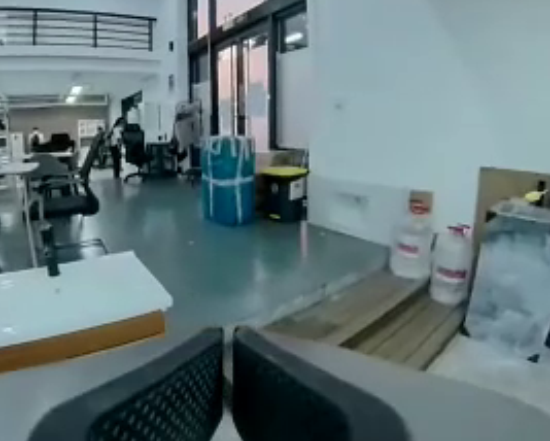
How much depth separates pixel 5,316 from pixel 252,71? No need to be exact. Tell me briefly. by 3.7 metres
For the log: distance between pixel 342,252 and pixel 485,44? No need to be exact. Tell me briefly. Roughly 1.9 metres in a straight line.
Please verify whether the lens is less than 1 metre from pixel 396,178. No
